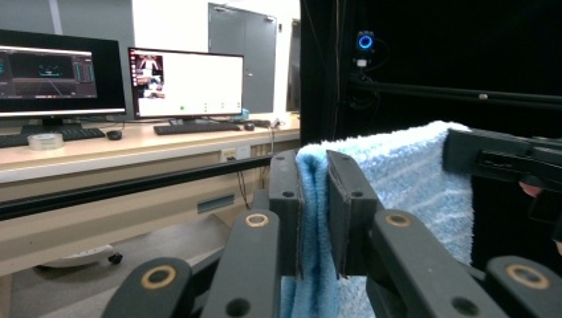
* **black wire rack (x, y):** black wire rack not found
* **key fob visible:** no
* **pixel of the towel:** column 404, row 179
